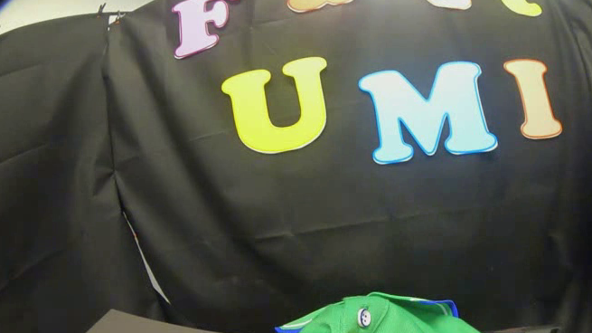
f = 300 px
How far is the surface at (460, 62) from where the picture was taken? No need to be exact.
Approximately 73 centimetres.
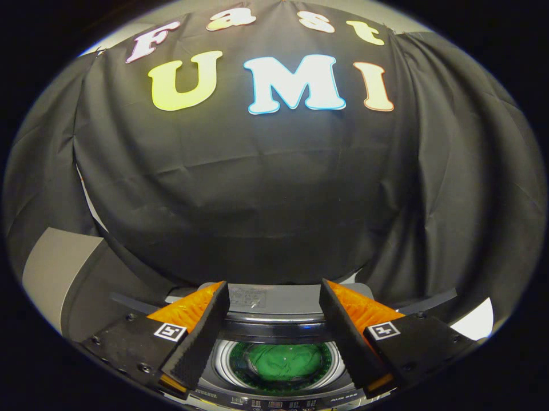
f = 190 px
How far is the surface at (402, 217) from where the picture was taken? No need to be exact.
Approximately 78 centimetres.
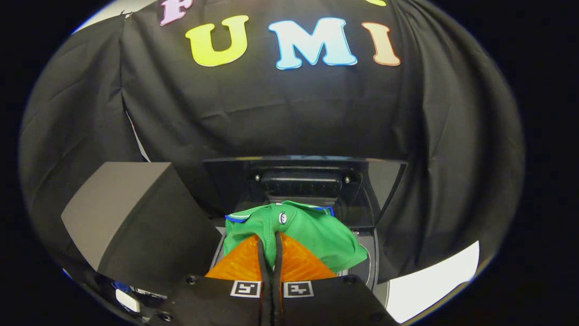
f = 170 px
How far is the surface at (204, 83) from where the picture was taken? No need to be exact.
Approximately 67 centimetres.
